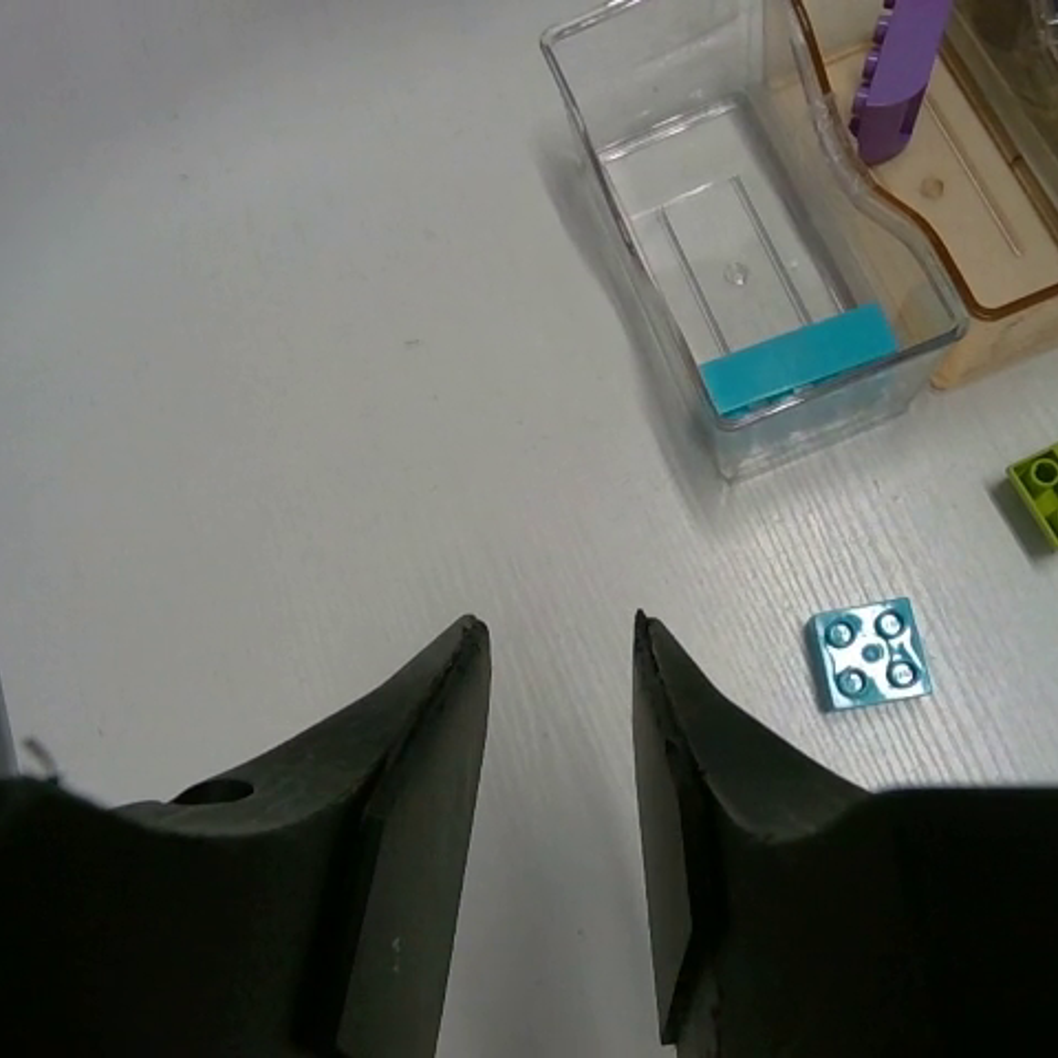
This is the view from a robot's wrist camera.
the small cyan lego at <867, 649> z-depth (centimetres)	27.3
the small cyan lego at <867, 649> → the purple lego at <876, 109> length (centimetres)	19.0
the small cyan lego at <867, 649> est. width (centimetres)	3.4
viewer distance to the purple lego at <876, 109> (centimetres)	30.3
